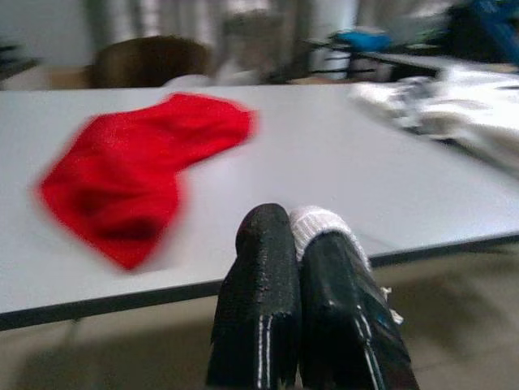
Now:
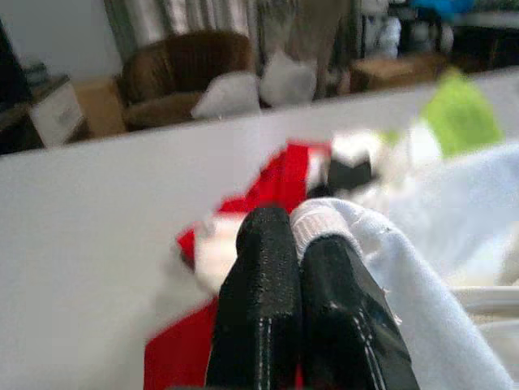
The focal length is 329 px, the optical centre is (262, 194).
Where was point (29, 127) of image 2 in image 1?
out of view
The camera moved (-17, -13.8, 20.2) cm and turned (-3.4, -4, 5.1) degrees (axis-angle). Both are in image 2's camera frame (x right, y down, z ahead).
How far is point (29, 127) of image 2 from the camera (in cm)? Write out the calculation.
In image 1: out of view, so can't triangulate
Depth: about 97.2 cm
